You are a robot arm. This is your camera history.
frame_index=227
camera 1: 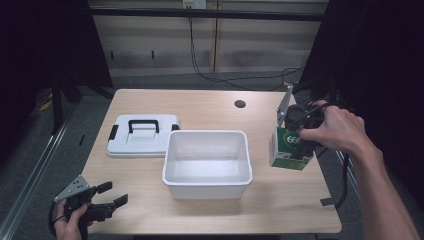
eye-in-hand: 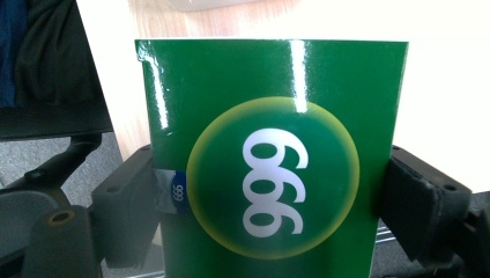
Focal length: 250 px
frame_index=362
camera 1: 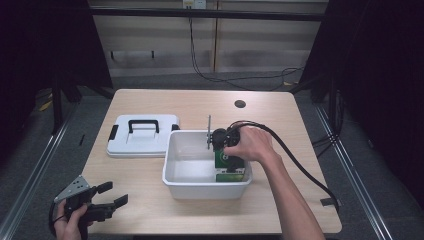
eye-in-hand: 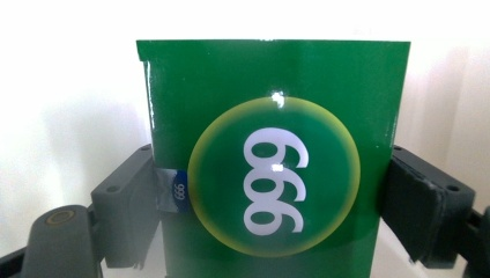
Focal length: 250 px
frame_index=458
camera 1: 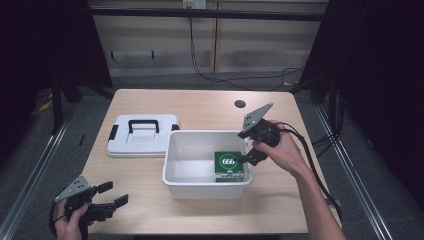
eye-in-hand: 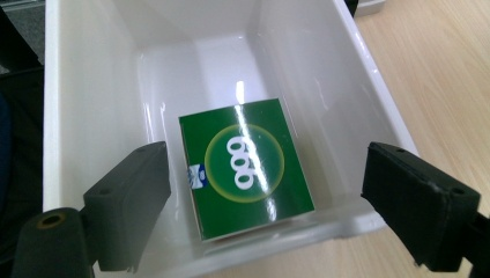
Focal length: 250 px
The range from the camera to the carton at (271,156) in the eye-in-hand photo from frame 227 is 3.0 inches.
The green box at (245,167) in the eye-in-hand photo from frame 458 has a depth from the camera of 6.6 inches.
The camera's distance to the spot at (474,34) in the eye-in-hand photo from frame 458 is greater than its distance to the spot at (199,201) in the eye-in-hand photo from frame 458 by 6.4 inches.
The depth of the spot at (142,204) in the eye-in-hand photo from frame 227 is 2.9 inches.
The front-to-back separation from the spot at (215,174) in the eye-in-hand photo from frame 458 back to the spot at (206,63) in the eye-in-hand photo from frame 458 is 4.7 inches.
